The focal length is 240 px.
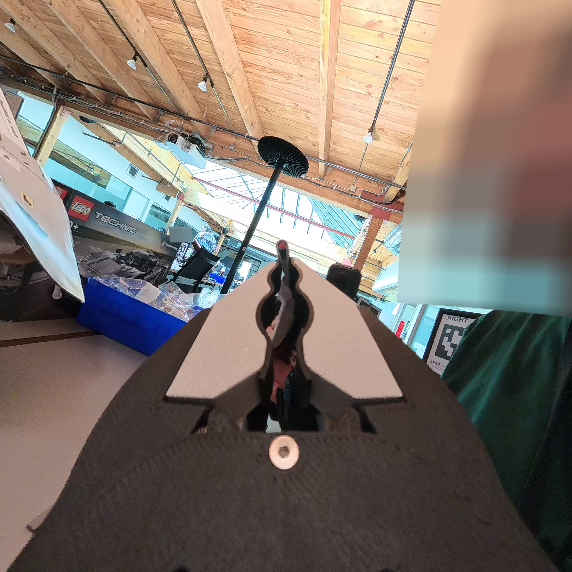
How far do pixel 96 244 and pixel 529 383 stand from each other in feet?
2.423

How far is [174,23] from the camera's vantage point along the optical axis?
9.446 feet

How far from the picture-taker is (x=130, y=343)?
1.677 ft

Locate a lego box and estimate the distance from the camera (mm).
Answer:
(124,244), 583 mm

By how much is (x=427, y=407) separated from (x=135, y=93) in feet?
19.810

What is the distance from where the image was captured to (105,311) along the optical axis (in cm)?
51.2

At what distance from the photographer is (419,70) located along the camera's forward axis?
2291 mm

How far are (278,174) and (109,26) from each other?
3.970 meters

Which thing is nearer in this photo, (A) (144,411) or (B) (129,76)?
(A) (144,411)

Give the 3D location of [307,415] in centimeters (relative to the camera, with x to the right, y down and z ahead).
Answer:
(1.5, 8.6, 16.0)

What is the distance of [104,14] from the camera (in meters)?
3.166

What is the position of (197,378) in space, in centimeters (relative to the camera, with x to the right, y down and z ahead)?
(-2.5, 2.6, 6.8)

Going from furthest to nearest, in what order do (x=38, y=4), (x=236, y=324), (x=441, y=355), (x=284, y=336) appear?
1. (x=38, y=4)
2. (x=441, y=355)
3. (x=284, y=336)
4. (x=236, y=324)

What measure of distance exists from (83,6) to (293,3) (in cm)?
308.8

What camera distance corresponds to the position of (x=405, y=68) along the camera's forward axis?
7.657ft

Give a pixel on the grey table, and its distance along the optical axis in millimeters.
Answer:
[46, 402], 291 millimeters

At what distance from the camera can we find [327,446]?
5.0 centimetres

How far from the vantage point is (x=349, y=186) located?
436.8cm

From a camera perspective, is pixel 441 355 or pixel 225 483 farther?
pixel 441 355
